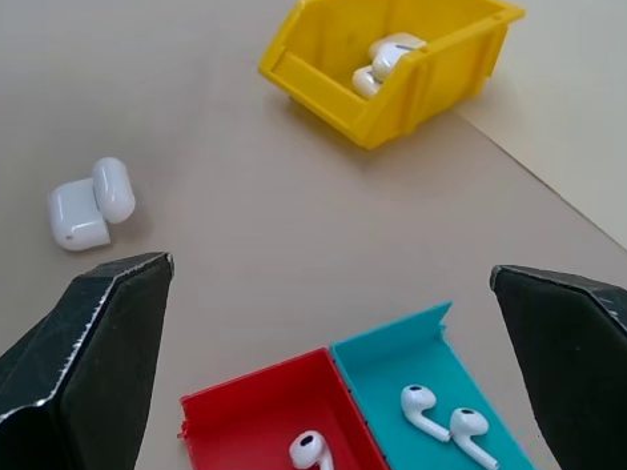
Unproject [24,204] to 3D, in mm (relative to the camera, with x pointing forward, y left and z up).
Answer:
(336, 188, 20)

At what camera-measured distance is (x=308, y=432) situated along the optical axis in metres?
0.23

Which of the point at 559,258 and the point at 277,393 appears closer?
the point at 277,393

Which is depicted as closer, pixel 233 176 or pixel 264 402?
pixel 264 402

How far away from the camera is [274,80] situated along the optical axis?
1.294 feet

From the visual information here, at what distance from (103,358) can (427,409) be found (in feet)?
0.71

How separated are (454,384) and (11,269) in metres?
0.26

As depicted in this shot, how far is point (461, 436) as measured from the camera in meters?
0.24

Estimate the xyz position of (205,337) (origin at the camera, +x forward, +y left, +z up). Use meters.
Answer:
(0.278, 0.057, -0.055)

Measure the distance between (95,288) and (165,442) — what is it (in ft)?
0.63

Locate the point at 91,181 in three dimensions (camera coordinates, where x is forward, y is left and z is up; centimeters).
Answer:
(32.1, 13.7, 3.3)

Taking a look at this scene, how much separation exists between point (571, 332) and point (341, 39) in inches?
15.36

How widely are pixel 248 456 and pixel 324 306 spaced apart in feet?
0.31

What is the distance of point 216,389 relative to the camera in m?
0.22

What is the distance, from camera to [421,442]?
9.55 inches

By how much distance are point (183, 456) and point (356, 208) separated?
0.19 m

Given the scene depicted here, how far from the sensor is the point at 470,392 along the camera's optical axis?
261 mm

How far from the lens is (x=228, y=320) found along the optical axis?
0.29 m

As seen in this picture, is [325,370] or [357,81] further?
[357,81]

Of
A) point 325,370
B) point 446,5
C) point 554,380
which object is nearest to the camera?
point 554,380

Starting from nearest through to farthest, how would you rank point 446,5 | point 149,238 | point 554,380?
point 554,380, point 149,238, point 446,5

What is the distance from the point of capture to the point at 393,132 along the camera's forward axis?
380mm

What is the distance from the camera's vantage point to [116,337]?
6.9 cm
